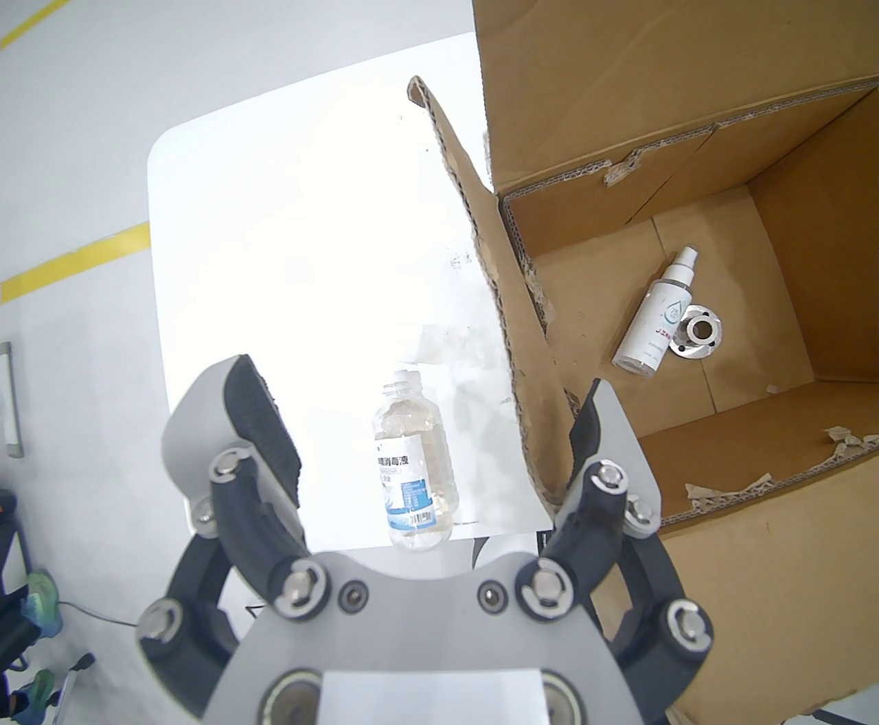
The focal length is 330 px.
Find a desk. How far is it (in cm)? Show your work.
Location: (275, 239)
Endpoints: (300, 83), (371, 546)
Size in the image = √((371 - 300)² + (546 - 83)²) = 468 px
Actual size ≈ 58.6 cm
Depth = focal length · actual size / size in the image = 330 · 58.6 / 468 = 41.3 cm
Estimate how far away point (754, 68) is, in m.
0.157
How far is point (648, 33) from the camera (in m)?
0.137
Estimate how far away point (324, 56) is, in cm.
104.0
